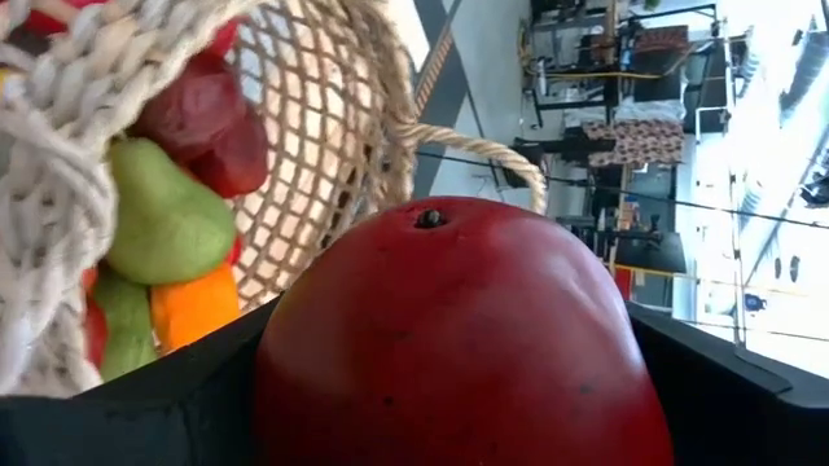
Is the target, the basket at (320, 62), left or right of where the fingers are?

left

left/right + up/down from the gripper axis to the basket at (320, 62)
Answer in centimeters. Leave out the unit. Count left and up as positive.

(9, 7)

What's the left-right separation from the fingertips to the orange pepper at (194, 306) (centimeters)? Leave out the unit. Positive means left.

16

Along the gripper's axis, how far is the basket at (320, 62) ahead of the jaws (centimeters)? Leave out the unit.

30

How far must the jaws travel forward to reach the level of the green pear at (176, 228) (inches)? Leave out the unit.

6

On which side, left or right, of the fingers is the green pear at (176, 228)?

left

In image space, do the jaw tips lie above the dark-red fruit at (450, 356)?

yes

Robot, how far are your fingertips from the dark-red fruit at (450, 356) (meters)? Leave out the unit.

0.05

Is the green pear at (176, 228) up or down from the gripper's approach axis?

down

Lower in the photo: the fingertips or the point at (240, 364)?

the point at (240, 364)

